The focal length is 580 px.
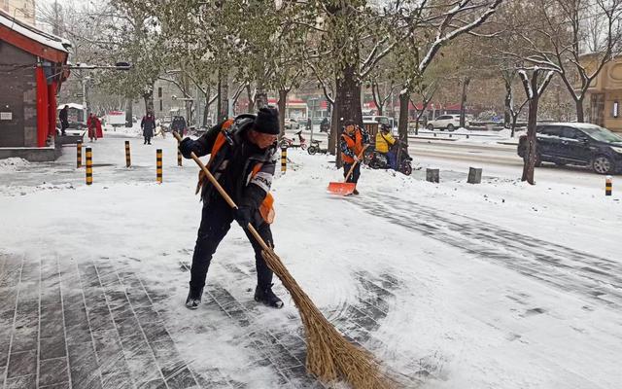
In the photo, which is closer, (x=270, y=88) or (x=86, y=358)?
(x=86, y=358)

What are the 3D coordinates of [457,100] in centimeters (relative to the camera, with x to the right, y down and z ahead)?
(1514, -971, 5966)

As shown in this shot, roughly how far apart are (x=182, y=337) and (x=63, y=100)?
2997 inches

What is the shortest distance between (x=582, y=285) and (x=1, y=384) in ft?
16.5

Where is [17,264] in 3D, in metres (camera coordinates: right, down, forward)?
(-3.08, 0.73, 6.04)

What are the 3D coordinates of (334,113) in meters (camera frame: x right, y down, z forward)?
(0.93, -3.17, 22.50)

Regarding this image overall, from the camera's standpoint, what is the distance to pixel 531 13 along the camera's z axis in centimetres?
2559

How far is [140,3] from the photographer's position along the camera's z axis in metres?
18.7

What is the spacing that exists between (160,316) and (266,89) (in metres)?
10.5

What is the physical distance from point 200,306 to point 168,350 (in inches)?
35.3

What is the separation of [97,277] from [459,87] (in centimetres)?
5056

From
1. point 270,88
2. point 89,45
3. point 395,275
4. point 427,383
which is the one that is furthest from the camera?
point 89,45

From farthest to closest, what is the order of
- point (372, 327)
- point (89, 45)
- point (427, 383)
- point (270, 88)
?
1. point (89, 45)
2. point (270, 88)
3. point (372, 327)
4. point (427, 383)

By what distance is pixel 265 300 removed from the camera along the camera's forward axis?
486cm

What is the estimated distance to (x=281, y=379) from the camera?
11.5 ft

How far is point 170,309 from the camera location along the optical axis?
15.4ft

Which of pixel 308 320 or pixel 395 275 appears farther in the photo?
pixel 395 275

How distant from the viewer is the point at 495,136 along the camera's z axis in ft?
143

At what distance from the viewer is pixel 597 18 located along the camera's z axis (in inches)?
1510

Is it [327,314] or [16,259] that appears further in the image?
[16,259]

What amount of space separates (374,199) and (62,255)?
6.37m

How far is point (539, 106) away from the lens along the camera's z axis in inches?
2029

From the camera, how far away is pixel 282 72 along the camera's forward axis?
13.1 m
